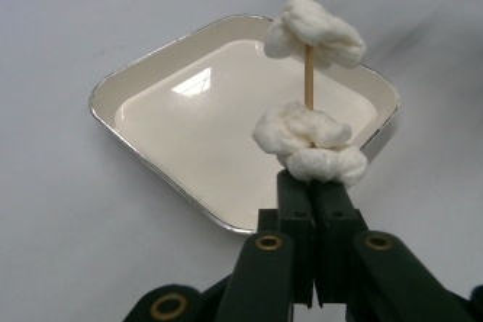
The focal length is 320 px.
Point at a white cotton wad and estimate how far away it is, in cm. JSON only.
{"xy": [305, 25], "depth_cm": 9.2}
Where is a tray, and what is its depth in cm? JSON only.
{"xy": [182, 105], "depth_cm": 20.5}
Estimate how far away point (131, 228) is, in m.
0.154
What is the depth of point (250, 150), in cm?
18.6
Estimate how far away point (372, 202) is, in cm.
17.1
